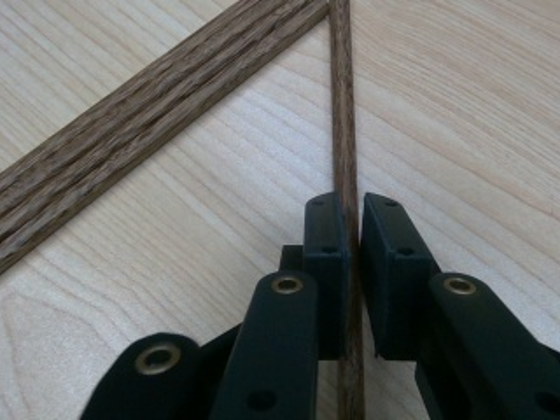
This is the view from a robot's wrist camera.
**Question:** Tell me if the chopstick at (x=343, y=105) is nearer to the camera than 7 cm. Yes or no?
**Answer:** No

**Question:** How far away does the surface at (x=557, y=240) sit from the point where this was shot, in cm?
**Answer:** 11.0 cm

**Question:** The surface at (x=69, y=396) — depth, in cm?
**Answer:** 10.0 cm

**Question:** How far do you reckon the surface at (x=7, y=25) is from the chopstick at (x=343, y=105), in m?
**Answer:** 0.130 m

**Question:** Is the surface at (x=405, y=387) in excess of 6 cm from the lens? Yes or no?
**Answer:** Yes

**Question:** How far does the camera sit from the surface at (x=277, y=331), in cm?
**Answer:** 6.1 cm

